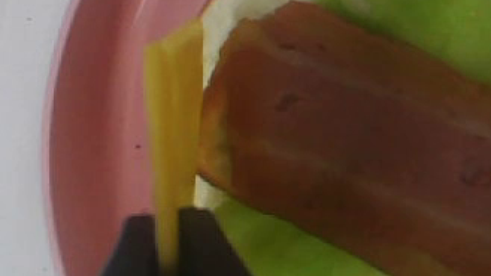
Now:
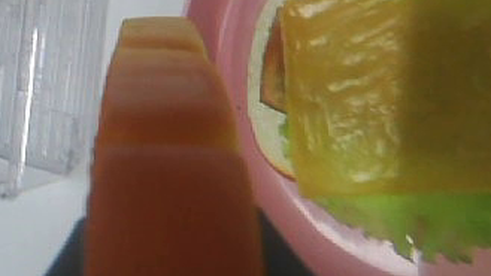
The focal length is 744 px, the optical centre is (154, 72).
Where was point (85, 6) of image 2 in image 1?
out of view
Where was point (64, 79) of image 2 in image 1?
out of view
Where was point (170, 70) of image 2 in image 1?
out of view
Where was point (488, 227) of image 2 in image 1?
out of view
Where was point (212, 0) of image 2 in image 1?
out of view
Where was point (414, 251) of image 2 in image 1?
out of view
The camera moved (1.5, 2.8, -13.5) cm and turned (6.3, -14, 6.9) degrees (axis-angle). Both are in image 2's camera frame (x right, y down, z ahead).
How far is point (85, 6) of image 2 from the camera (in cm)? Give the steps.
Same point in image 1: out of view, so can't triangulate
Depth: about 42.3 cm
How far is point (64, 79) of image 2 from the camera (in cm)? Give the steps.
Same point in image 1: out of view, so can't triangulate
Depth: about 43.0 cm
